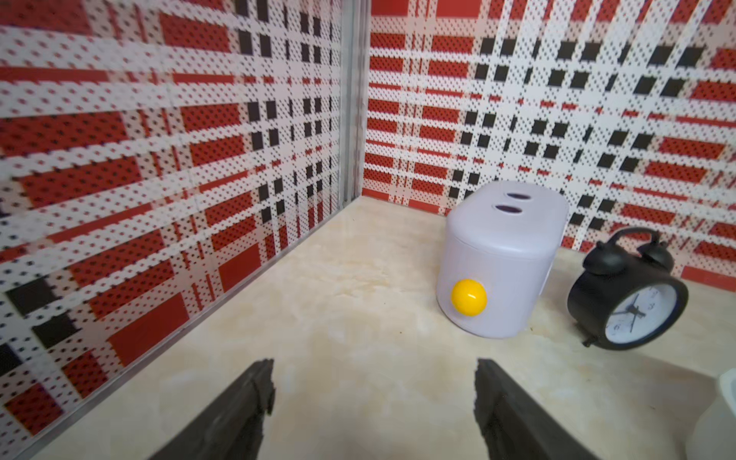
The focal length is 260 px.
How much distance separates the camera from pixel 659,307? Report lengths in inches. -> ~10.0 inches.
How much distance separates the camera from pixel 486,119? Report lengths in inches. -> ~17.9 inches.
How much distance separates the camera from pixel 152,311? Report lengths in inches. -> ~10.6 inches.
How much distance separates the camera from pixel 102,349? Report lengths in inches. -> ~9.3 inches.
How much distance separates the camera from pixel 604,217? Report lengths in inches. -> ~17.7 inches.
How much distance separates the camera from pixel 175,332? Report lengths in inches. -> ~11.7 inches.
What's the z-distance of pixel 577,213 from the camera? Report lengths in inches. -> ~18.3 inches.
